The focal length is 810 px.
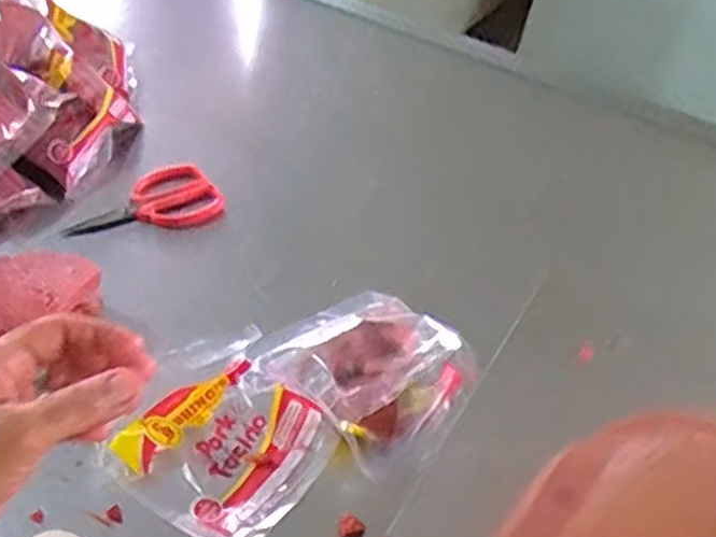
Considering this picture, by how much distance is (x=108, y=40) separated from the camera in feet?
3.04

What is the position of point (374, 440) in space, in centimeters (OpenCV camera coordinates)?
(1.0, 12.3, 57.5)

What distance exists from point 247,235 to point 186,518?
0.31 metres

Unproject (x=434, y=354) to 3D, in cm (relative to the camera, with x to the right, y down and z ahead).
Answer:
(4.8, 6.0, 56.1)

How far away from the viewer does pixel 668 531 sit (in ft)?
1.24

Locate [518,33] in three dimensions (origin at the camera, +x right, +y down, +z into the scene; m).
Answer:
(0.437, -0.663, 2.678)

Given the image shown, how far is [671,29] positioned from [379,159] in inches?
75.11

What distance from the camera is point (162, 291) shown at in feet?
2.28

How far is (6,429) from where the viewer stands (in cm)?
30.4

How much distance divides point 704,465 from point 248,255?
43.8 cm

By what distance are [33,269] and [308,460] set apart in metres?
0.26

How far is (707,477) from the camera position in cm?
38.7

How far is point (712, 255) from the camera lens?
79.5 centimetres

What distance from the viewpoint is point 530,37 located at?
100.02 inches

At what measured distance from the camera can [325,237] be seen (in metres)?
0.73

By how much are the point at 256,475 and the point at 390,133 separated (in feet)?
1.20

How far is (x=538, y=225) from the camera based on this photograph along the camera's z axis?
2.560 ft
